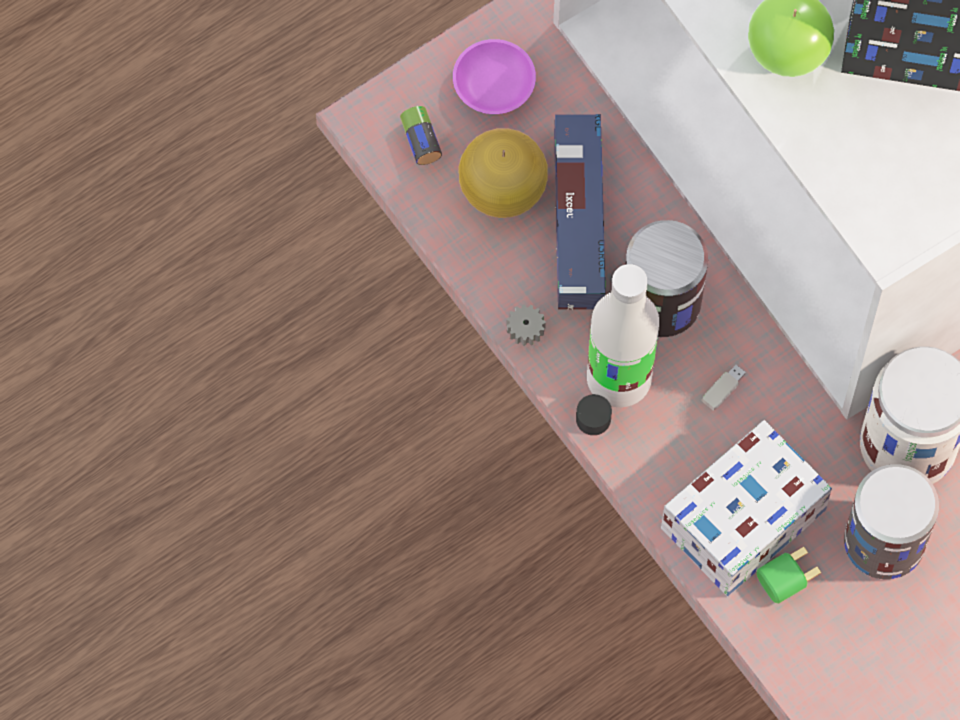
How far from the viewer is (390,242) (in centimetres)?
434.8

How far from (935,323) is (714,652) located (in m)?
0.956

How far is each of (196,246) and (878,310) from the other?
4.518ft

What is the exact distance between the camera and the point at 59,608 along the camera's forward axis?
4180 millimetres

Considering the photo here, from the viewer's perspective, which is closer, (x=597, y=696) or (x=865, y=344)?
(x=865, y=344)

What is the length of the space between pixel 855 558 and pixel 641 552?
35.55 inches

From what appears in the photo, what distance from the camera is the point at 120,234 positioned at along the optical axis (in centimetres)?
435.0

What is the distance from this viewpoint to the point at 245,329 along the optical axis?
430.6 cm

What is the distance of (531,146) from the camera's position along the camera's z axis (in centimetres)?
341.8

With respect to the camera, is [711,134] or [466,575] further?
[466,575]

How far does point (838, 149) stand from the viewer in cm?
315.0

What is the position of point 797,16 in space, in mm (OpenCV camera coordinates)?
(269, -291, 3121)

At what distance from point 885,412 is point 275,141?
133.0 centimetres

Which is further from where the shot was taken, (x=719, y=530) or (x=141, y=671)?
(x=141, y=671)

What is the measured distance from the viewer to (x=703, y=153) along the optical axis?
3.480 m

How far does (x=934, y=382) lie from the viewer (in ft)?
10.666

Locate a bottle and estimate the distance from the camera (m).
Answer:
(623, 340), 3.255 m

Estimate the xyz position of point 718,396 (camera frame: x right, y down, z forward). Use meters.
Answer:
(0.219, 0.034, 3.390)

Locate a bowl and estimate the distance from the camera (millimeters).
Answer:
(494, 76), 3513 millimeters
